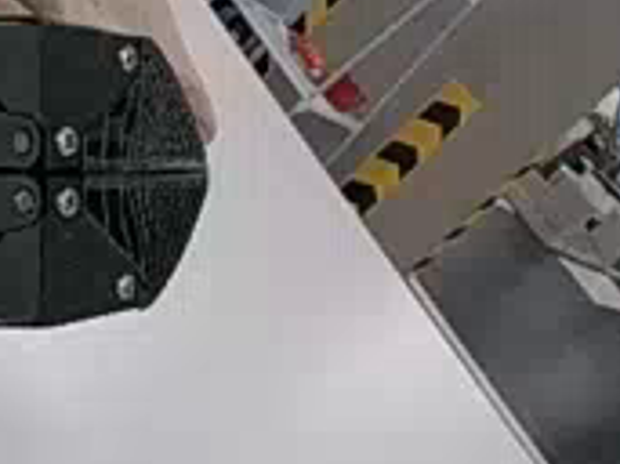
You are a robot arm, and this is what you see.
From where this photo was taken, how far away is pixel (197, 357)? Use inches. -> 17.2 in
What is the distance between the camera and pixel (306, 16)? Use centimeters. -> 282.2 cm
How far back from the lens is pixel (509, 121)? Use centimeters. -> 267.7 cm
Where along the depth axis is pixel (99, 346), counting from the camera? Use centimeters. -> 39.7 cm
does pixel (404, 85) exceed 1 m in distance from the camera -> yes
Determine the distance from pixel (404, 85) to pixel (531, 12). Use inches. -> 18.4 in
